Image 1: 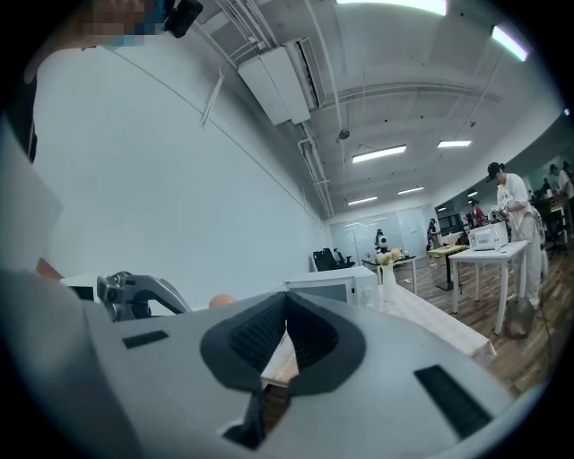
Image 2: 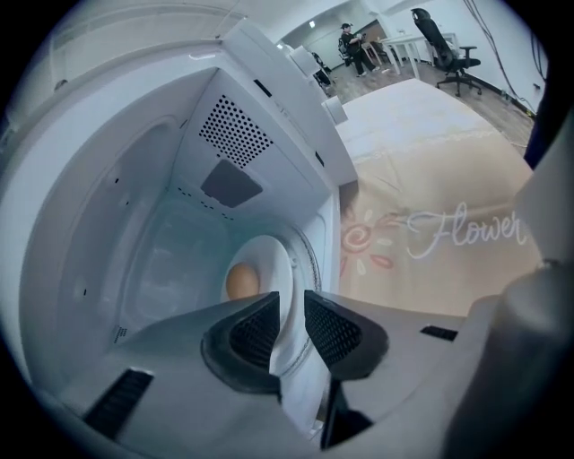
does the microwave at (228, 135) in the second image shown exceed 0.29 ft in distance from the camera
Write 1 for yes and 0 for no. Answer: 1
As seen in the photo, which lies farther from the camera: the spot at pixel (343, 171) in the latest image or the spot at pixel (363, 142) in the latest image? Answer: spot at pixel (363, 142) in the latest image
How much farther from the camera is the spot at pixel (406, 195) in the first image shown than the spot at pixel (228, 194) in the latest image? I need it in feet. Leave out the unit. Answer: 14.2
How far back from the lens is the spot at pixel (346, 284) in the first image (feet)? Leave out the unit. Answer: 1.8
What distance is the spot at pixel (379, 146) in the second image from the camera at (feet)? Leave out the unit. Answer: 0.7
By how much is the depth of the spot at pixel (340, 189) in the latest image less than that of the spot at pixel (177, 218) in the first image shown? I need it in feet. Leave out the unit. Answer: 1.0
